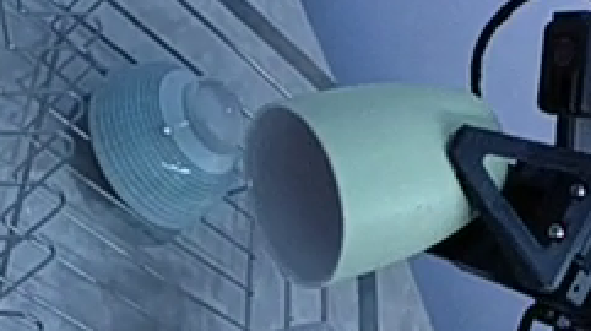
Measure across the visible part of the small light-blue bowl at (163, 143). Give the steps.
True size ≈ 9.4 cm
Edges: (144, 220), (178, 69)
Size in the image = sqrt((178 - 144)^2 + (220 - 69)^2) = 155 px
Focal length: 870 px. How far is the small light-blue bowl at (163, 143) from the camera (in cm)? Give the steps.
Depth = focal length * true size / size in the image = 870 * 9.4 / 155 = 52.8 cm
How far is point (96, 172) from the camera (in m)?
0.553
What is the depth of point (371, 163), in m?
0.336
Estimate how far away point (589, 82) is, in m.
0.391
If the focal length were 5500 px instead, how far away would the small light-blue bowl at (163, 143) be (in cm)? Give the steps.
Depth = focal length * true size / size in the image = 5500 * 9.4 / 155 = 333.5 cm
